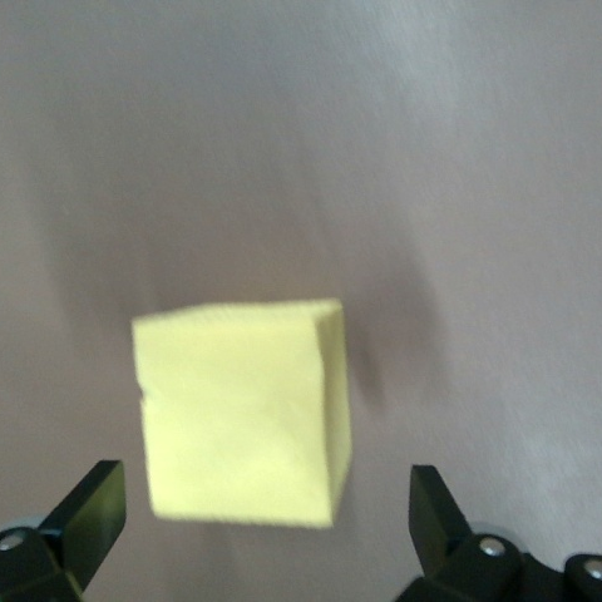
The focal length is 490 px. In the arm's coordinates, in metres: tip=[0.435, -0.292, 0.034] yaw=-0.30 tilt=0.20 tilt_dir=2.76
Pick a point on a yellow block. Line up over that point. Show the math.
Yellow block: at (246, 414)
Going straight down, the gripper lands at: (268, 490)
Gap right in the image ≈ 0.000 m
Gap up in the image ≈ 0.031 m
Image right, in the arm's axes = (cos(yaw), sin(yaw)) = (cos(-0.30), sin(-0.30)) = (0.955, -0.296)
Image up, in the arm's axes = (-sin(yaw), cos(yaw)) = (0.296, 0.955)
Move = gap right * image right + gap up * image up = 0.000 * (0.955, -0.296) + 0.031 * (0.296, 0.955) = (0.009, 0.030) m
Goal = tip + move = (0.435, -0.292) + (0.009, 0.030) = (0.444, -0.262) m
Length of the move = sqrt(0.009^2 + 0.030^2) = 0.031 m
Lined up before the move (within 0.02 m)? 0.031 >= 0.02, so no
